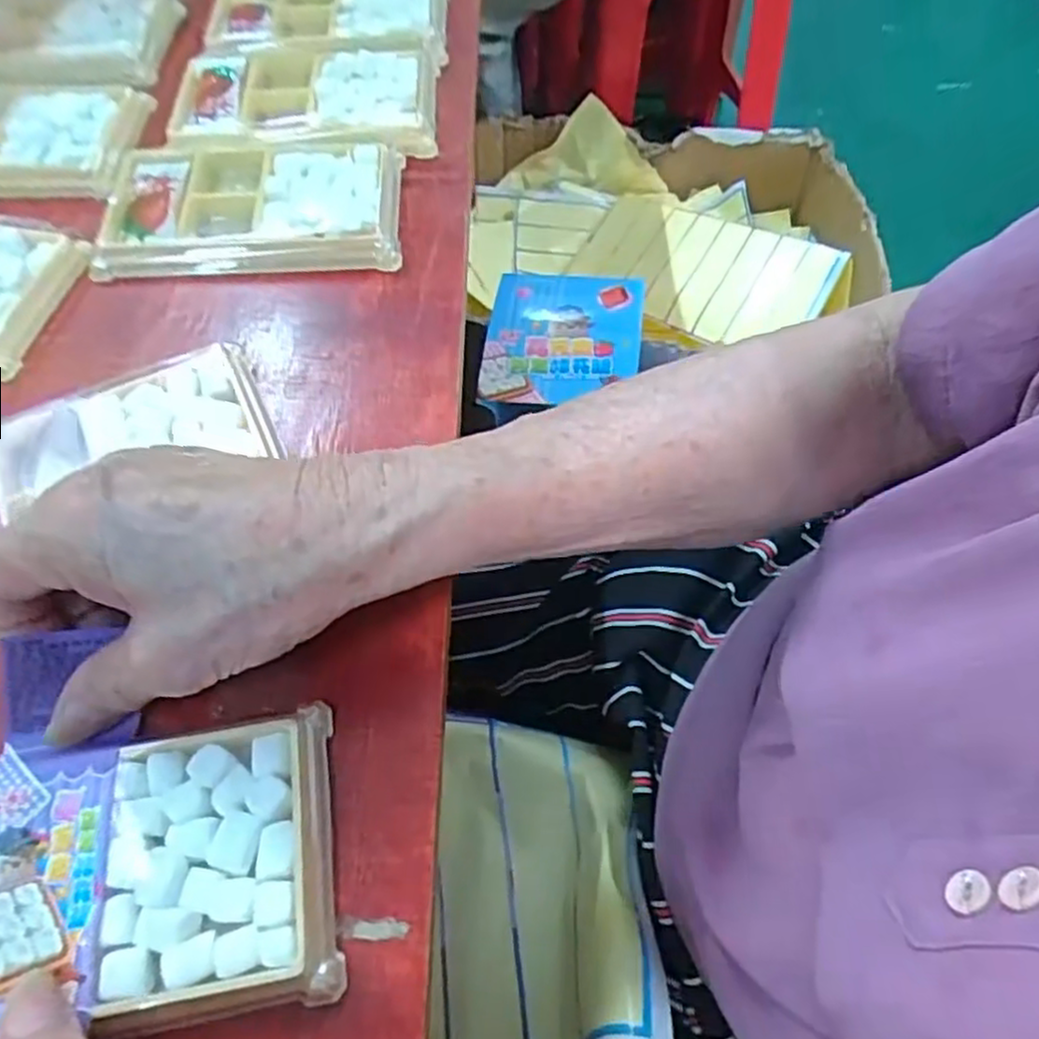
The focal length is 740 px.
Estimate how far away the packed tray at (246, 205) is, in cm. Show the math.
Opposite edges: (104, 217), (400, 207)
Real size: about 13.9 cm
Size in pixels = sqrt((400 - 104)^2 + (217 - 207)^2) = 296 px
Depth = focal length * real size / size in pixels = 740 * 13.9 / 296 = 34.8 cm
